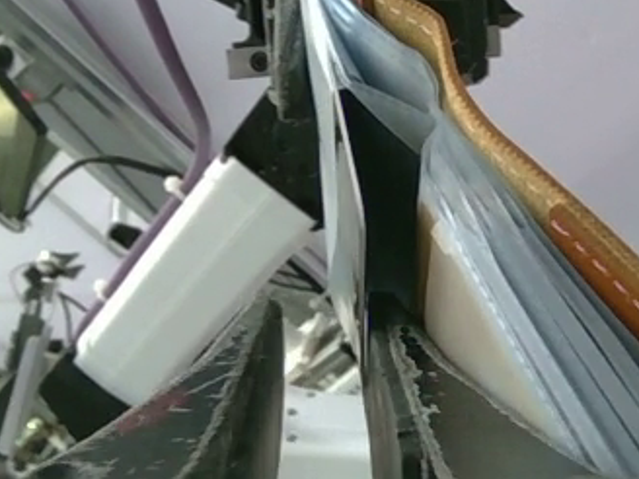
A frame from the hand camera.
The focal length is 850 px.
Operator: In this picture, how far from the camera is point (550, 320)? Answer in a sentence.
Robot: Relative to the camera, point (550, 320) sits at a depth of 0.094 m.
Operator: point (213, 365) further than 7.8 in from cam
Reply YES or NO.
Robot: NO
